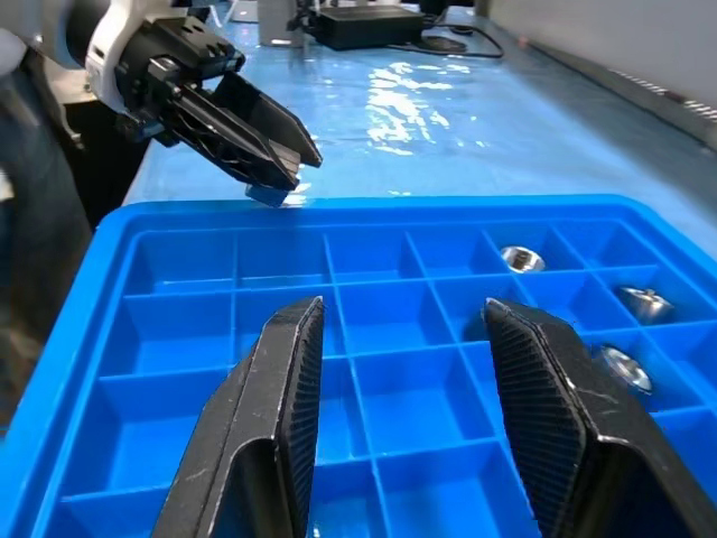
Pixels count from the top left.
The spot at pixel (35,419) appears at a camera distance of 0.153 m.
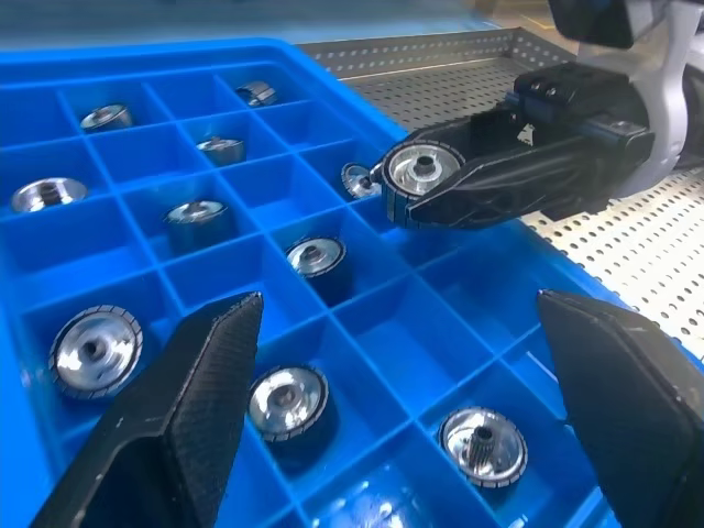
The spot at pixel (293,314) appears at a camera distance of 0.210 m.
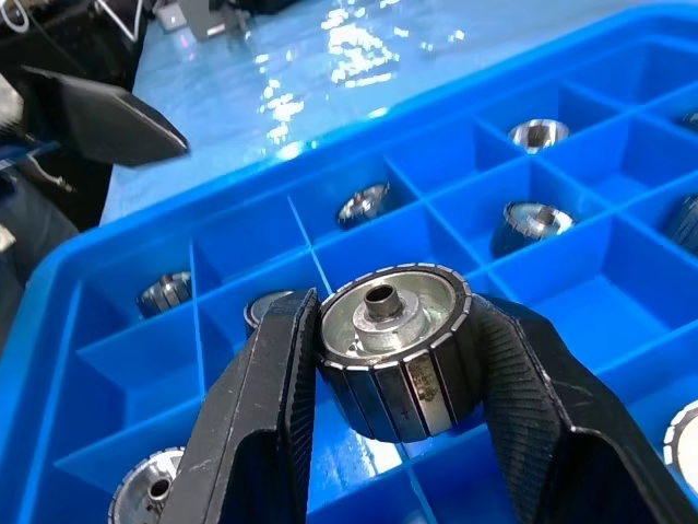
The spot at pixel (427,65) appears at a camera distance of 0.400 m.
